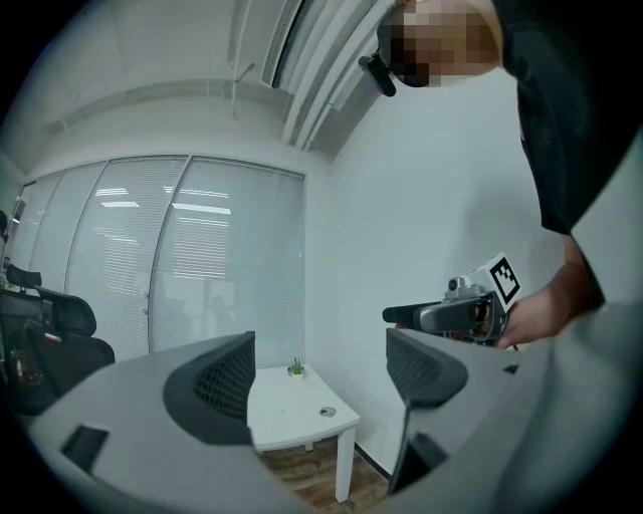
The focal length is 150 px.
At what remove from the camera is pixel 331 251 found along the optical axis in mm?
1245

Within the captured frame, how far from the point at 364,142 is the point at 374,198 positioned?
609 millimetres

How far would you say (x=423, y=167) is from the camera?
59.3cm

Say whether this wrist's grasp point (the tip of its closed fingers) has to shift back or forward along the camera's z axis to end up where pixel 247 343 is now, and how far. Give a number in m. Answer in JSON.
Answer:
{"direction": "back", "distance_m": 0.039}

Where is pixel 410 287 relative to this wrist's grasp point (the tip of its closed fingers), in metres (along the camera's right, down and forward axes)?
(0.389, 0.084, 0.510)

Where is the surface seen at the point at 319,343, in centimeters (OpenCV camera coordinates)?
(-1.7, 63.3, 101.3)

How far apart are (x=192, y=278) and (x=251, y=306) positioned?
44.3 centimetres

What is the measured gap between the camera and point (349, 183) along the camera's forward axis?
1.21 m

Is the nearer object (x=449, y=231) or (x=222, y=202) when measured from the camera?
(x=449, y=231)

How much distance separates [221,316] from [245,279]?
0.959 ft

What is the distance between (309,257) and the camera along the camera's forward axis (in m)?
1.16

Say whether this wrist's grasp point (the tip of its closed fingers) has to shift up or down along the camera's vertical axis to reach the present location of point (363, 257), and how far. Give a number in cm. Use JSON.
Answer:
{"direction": "up", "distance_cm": 5.1}

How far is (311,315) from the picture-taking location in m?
1.05

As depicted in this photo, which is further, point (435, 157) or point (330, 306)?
point (330, 306)

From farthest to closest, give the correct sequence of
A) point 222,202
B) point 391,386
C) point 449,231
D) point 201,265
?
point 222,202 > point 201,265 > point 391,386 > point 449,231

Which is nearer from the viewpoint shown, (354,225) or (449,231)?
(449,231)

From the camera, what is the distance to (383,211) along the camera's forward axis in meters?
0.83

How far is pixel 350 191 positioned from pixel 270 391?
1418mm

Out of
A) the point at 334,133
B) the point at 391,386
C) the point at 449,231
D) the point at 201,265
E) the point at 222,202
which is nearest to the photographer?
the point at 449,231

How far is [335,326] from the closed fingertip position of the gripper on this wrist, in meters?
1.09

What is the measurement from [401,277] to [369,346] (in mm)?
447

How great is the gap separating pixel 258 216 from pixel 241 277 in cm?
48.7

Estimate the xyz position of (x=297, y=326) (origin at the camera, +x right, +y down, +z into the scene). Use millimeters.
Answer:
(-173, 495, 1011)

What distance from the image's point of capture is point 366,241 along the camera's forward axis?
0.94 metres

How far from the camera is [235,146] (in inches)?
45.38

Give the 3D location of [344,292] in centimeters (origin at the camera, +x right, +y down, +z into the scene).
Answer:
(16.0, 26.1, 108.7)

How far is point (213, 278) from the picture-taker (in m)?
0.87
